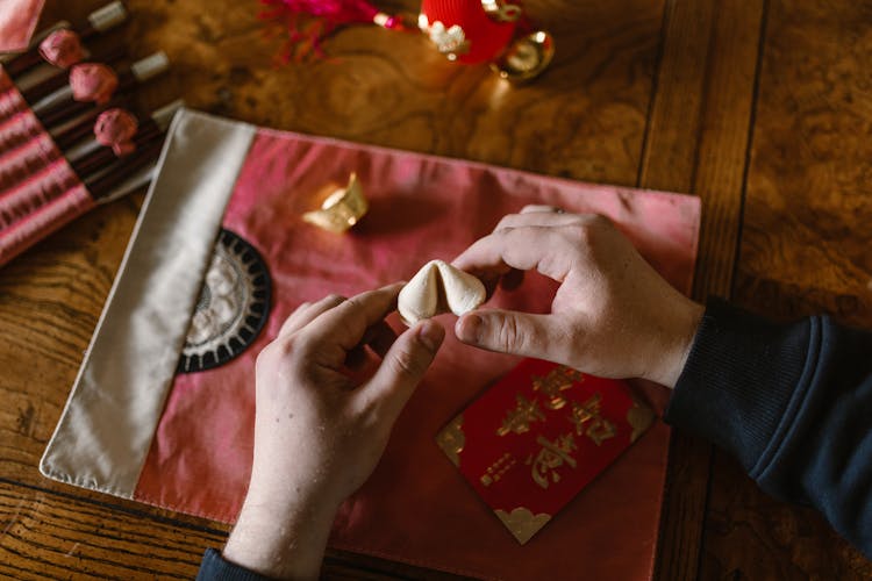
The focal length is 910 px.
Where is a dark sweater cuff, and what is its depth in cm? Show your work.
Position in the image: (738, 380)
Edge pixels: (710, 440), (764, 320)
Size in the image = √((764 - 710)² + (440 - 320)²) = 132 px
Actual size ≈ 9.0 cm
Depth = focal length × actual size / size in the image = 910 × 9.0 / 132 = 62.0 cm
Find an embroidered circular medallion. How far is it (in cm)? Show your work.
Position in the image: (227, 306)
Edge pixels: (204, 370), (249, 244)
Size in the image = √((249 - 204)² + (370 - 244)²) = 134 px
Actual size ≈ 10.5 cm
Depth = focal length × actual size / size in the image = 910 × 10.5 / 134 = 71.3 cm
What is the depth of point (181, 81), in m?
0.770
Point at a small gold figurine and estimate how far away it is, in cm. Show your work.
Position in the image: (338, 206)
Edge pixels: (314, 224), (362, 189)
Size in the image = √((362 - 314)² + (224 - 189)²) = 59 px
Actual size ≈ 4.6 cm
Depth = focal length × actual size / size in the image = 910 × 4.6 / 59 = 70.9 cm
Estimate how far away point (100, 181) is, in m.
0.732
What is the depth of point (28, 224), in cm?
72.2
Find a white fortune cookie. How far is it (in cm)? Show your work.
Position in the image: (438, 293)
Edge pixels: (398, 302), (484, 285)
Size in the image = √((484 - 398)² + (302 - 285)²) = 88 px
Actual size ≈ 6.1 cm
Depth = focal length × actual size / size in the image = 910 × 6.1 / 88 = 63.1 cm
